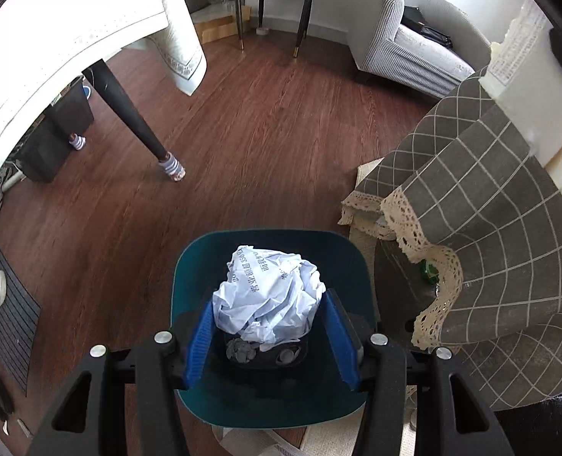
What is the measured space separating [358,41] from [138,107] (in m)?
0.995

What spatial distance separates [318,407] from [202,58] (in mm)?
551

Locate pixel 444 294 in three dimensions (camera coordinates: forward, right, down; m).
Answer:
(0.215, 0.189, 0.075)

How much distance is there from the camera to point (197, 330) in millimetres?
83

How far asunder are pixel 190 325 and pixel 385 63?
3.623 feet

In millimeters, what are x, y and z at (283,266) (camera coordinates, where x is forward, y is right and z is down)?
(119, 2, 20)

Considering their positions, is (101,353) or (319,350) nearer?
(101,353)

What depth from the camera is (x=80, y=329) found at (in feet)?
1.318

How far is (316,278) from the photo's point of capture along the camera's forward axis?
0.119 m

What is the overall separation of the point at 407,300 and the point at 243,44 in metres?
1.339

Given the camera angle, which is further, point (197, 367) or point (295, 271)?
point (295, 271)

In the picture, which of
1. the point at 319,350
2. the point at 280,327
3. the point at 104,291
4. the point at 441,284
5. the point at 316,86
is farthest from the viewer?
the point at 316,86

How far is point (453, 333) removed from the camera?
164 millimetres

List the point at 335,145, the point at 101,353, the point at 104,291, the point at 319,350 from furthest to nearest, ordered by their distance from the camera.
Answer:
1. the point at 335,145
2. the point at 104,291
3. the point at 319,350
4. the point at 101,353

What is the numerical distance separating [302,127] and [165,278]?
0.622 meters

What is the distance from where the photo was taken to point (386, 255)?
43.5 centimetres

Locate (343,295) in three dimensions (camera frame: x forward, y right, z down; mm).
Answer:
(310, 88, 93)

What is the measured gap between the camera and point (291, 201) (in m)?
0.614

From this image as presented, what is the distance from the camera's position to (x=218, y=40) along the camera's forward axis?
3.422 ft

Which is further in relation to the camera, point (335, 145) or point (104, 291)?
point (335, 145)

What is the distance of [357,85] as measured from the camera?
3.013ft

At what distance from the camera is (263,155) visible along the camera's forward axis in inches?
26.36

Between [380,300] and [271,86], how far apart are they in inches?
33.94
